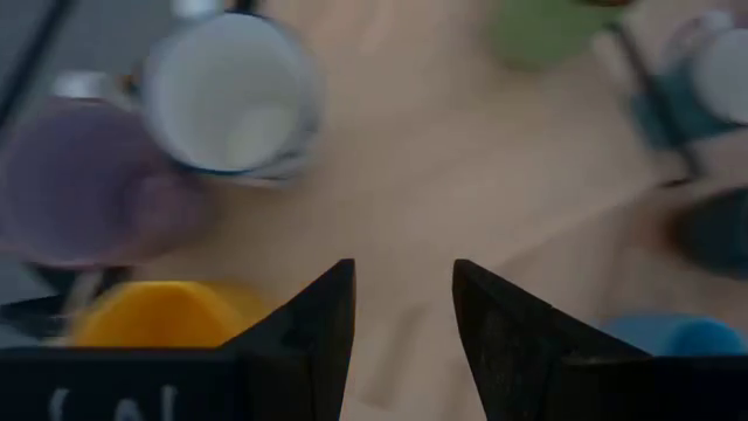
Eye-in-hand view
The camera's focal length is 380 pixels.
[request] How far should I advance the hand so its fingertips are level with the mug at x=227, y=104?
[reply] 9.3 centimetres
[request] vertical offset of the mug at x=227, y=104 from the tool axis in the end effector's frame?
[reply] 4.3 centimetres up
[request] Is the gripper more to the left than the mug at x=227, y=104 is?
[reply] No
